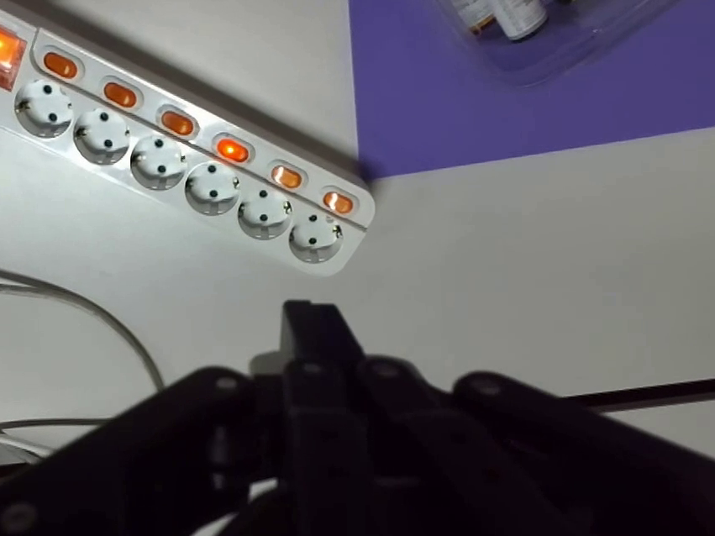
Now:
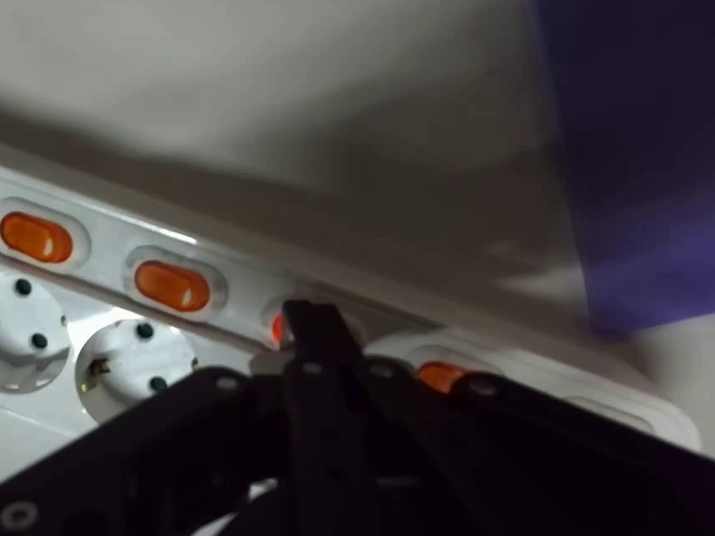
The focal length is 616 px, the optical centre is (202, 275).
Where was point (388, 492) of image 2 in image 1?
on the gripper
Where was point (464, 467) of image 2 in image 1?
on the gripper
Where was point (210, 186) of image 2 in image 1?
[201, 76]
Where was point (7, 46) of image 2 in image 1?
out of view
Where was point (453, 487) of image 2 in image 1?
on the gripper
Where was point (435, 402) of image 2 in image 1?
on the gripper
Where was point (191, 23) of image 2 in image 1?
out of view
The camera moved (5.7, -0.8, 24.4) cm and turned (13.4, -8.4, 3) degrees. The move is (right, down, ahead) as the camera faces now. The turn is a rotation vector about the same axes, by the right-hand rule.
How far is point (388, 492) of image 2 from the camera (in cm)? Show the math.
In image 1: it moves with the camera, so can't triangulate
Depth by eye ≈ 9.4 cm
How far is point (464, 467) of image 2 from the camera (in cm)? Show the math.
In image 1: it moves with the camera, so can't triangulate
Depth by eye ≈ 9.1 cm
